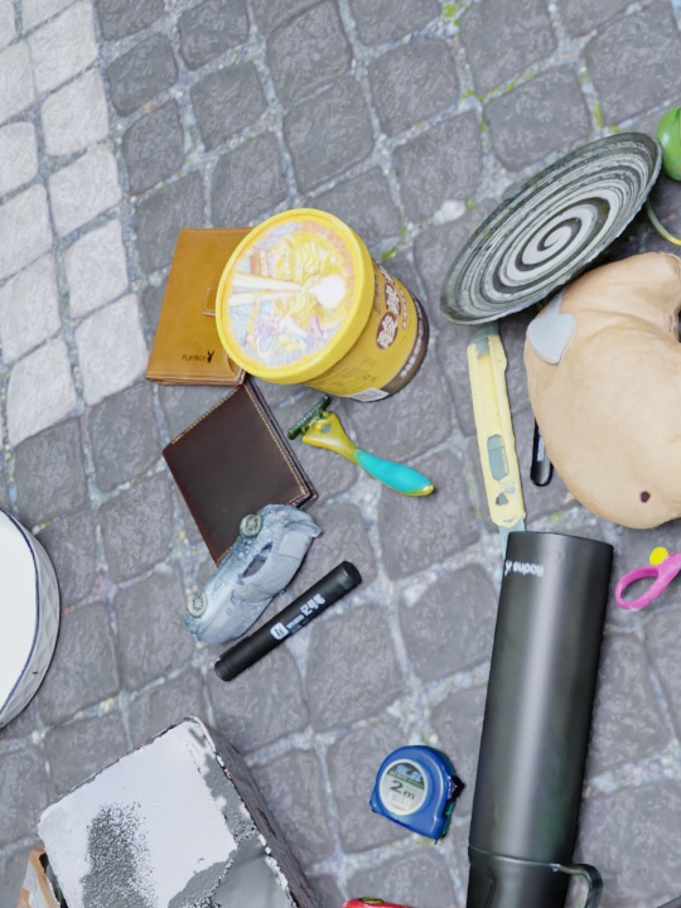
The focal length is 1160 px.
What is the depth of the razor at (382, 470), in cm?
82.8
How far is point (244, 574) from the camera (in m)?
0.81
